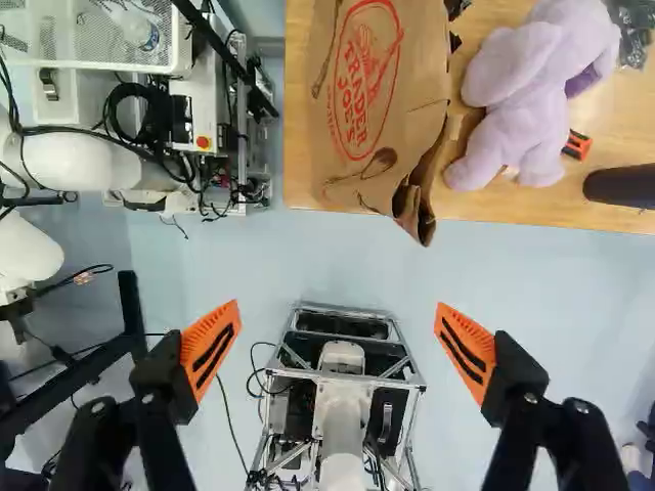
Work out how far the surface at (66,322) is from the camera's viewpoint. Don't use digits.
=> one hundred forty-four centimetres
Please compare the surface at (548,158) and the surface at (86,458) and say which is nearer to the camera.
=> the surface at (86,458)
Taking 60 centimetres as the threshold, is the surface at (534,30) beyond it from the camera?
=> no
